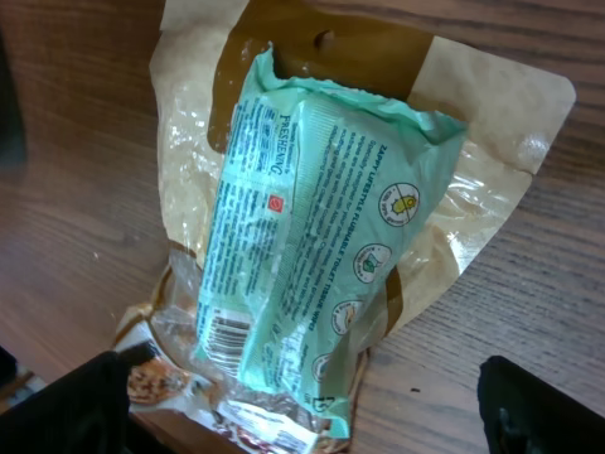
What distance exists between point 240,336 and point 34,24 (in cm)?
22.0

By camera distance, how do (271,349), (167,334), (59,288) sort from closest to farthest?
(271,349) < (167,334) < (59,288)

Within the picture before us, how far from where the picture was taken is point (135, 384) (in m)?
0.223

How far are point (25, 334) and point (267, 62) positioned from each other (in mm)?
461

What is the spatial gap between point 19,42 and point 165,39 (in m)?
0.146

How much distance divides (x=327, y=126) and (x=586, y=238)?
0.086m

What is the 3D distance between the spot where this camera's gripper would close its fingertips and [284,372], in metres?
0.048

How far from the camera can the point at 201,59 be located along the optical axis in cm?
15.3

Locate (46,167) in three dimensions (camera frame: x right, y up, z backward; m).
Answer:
(-0.180, 0.042, -0.290)

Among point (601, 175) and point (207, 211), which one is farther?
point (207, 211)

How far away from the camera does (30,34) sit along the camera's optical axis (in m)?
0.242

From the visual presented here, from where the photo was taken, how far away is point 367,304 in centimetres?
14.2

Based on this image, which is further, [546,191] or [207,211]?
[207,211]

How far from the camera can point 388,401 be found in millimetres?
191

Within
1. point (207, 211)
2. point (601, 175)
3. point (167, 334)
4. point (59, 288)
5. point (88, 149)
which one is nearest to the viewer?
point (601, 175)

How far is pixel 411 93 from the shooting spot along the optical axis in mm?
128

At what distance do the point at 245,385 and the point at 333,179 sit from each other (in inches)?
3.79

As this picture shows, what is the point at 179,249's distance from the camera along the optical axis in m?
0.179

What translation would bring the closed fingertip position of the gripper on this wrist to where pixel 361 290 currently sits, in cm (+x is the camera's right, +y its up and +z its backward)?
(1.5, 1.5, -2.8)

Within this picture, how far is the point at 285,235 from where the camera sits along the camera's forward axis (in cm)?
13.7

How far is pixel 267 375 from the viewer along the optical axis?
150 millimetres

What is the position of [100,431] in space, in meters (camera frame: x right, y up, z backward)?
(-0.039, -0.039, -0.079)

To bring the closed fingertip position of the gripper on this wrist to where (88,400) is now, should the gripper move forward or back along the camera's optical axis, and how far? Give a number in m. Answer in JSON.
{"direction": "back", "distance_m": 0.021}

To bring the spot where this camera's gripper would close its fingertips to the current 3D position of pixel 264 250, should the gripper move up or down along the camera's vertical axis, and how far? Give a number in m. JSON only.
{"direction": "up", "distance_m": 0.026}

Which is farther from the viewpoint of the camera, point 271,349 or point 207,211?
point 207,211

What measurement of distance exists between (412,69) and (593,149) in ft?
0.187

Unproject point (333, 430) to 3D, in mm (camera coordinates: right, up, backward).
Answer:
(12, -77, -155)
